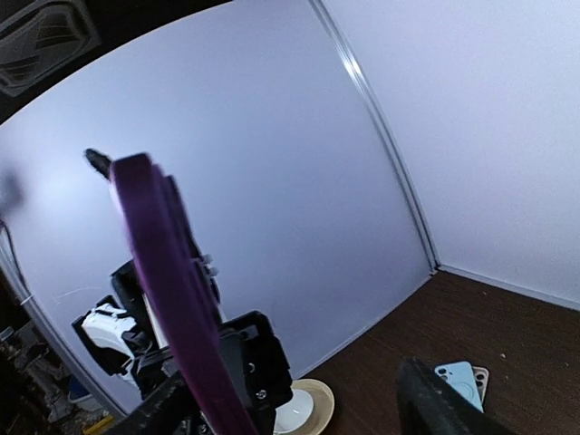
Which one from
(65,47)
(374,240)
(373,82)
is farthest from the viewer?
(65,47)

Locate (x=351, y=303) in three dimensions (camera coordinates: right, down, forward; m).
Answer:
(0.159, 0.246, 0.830)

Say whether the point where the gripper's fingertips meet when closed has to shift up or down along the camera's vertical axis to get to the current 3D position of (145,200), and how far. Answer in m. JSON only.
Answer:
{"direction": "up", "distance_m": 0.057}

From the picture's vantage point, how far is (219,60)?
65.9 cm

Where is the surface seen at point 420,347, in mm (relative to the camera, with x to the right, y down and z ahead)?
(293, 306, 626)

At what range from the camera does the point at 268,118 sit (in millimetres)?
713

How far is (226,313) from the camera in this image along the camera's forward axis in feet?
2.323

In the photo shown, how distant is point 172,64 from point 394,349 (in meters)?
0.855

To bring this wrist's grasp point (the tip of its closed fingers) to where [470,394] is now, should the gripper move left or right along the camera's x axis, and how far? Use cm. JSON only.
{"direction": "right", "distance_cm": 30.9}

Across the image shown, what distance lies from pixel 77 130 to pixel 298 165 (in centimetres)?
54.0

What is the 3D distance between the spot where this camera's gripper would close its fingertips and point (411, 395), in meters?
0.037

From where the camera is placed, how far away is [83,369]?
584 mm

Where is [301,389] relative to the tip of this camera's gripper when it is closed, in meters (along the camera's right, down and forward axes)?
(0.015, 0.359, 0.560)

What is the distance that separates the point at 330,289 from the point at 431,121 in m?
0.501

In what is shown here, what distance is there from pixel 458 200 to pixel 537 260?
0.257 meters

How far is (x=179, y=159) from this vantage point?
0.648 m

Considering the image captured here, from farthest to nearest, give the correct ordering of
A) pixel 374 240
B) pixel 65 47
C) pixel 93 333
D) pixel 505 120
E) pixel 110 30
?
pixel 110 30 > pixel 65 47 > pixel 374 240 > pixel 505 120 > pixel 93 333

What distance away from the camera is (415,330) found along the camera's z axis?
0.686m

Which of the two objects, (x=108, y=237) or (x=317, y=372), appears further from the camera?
(x=317, y=372)

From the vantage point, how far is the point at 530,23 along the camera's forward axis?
32.6 cm

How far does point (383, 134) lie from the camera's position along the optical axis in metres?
0.822

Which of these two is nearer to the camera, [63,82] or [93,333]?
[93,333]

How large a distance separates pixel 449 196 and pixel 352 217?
267 millimetres

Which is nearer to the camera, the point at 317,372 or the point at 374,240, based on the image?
the point at 317,372

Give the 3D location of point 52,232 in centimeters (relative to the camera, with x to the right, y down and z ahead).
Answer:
(-55.4, 3.9, 55.0)

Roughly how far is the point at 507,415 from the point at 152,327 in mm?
560

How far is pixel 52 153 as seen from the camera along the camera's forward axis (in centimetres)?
53.7
